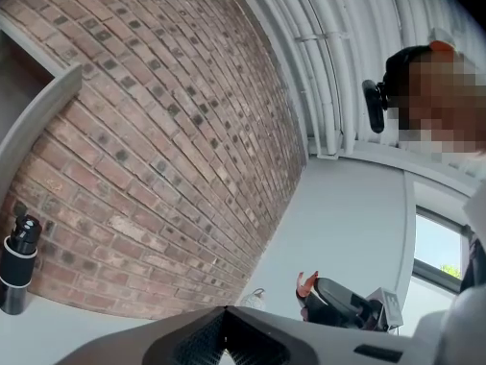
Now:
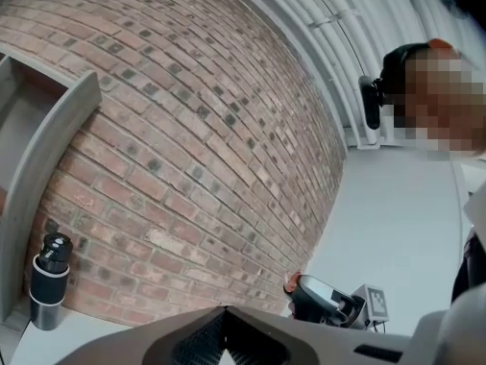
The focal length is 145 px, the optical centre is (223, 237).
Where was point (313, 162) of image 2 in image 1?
[272, 166]
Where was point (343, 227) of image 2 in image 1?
[295, 225]
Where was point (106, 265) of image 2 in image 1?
[70, 249]
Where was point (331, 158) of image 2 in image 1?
[291, 163]
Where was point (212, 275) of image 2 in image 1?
[170, 261]
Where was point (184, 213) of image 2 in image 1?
[146, 202]
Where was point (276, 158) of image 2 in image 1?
[236, 158]
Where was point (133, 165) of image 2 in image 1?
[102, 154]
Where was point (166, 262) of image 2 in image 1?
[127, 248]
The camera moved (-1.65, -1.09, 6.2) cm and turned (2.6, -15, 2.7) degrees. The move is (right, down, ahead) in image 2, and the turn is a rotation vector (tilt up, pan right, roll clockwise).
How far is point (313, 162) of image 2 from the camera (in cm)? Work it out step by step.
Match in image 1: (272, 166)
Lens distortion: too large to triangulate
Depth ≈ 75.4 cm
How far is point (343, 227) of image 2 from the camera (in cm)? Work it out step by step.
Match in image 1: (295, 225)
Lens distortion: too large to triangulate
Depth ≈ 96.1 cm
